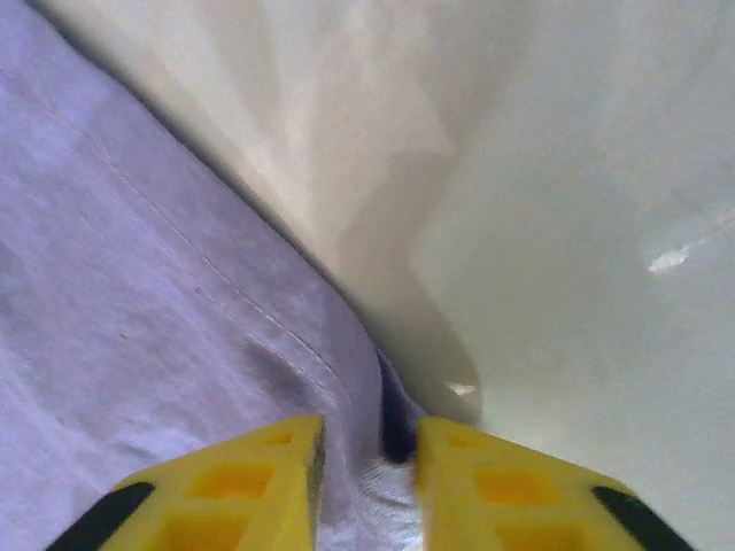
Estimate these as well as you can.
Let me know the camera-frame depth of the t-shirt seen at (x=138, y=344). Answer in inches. 4.8
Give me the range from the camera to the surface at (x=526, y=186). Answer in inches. 3.1
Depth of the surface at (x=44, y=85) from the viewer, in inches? 3.8
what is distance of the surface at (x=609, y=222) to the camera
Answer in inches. 3.1
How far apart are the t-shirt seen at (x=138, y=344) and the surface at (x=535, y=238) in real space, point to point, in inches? 4.1
